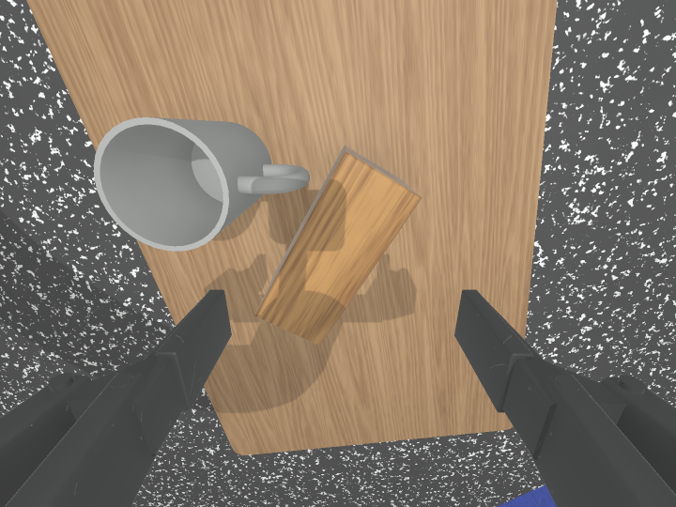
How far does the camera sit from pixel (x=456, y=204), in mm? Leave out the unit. 255
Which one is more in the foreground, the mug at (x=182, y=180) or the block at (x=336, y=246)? block
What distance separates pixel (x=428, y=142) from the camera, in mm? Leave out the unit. 236
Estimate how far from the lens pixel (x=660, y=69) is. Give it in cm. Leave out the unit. 21.5
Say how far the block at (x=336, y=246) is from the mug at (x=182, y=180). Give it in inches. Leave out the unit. 5.2
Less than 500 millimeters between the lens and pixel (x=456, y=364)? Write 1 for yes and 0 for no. 1
